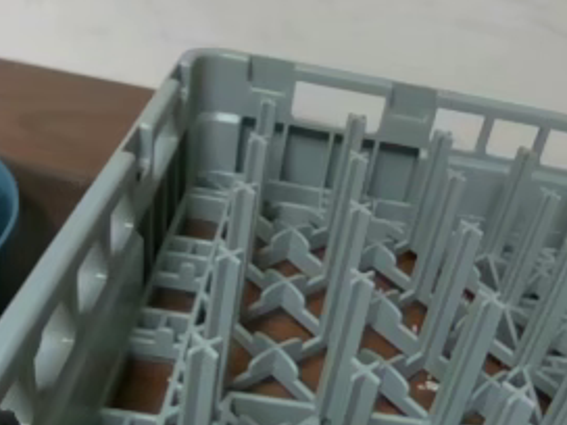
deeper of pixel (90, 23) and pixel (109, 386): pixel (90, 23)
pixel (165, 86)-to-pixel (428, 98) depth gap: 6.8 centimeters
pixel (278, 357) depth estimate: 31.7 centimeters
